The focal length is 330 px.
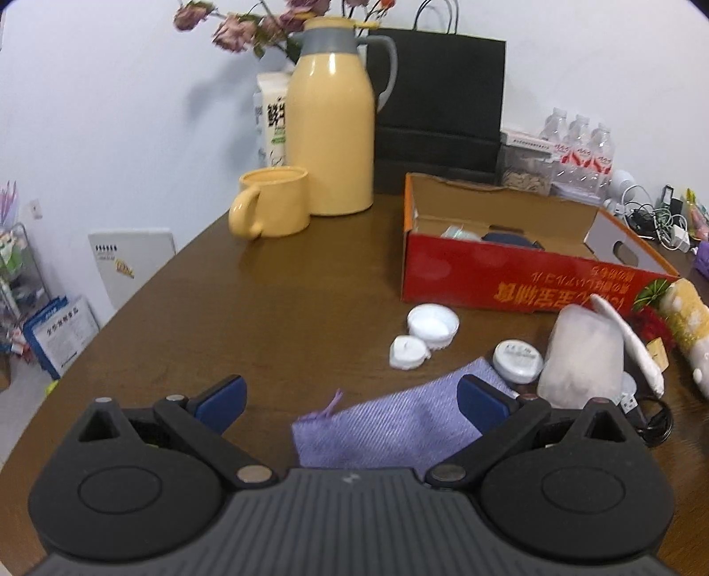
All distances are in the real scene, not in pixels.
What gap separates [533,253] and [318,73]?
37.0 centimetres

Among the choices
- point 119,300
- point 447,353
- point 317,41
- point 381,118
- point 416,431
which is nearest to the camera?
point 416,431

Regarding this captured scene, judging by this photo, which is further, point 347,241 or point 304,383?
point 347,241

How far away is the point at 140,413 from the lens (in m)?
0.082

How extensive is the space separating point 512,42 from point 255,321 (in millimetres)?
734

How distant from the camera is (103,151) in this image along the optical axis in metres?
0.733

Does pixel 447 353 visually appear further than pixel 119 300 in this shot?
No

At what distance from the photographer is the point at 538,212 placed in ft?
1.460

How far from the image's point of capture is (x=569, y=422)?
8.0 cm

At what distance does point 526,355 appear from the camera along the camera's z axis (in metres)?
0.224

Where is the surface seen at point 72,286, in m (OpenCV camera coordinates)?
(-1.246, -0.041, 1.072)

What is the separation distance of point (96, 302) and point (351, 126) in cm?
129.4

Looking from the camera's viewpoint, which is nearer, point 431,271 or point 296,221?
point 431,271

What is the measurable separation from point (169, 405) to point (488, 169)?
24.41 inches

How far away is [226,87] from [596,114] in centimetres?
87.3

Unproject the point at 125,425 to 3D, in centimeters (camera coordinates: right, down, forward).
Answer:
(-6.2, 3.5, 6.9)

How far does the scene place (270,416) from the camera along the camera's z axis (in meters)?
0.202

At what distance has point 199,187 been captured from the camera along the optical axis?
0.777 metres

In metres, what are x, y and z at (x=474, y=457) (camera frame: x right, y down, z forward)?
(0.028, 0.037, 0.065)

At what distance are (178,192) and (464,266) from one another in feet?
2.683

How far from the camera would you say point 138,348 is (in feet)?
0.810

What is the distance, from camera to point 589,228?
43.9 centimetres

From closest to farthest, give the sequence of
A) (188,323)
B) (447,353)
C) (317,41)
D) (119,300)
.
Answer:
(447,353) < (188,323) < (317,41) < (119,300)
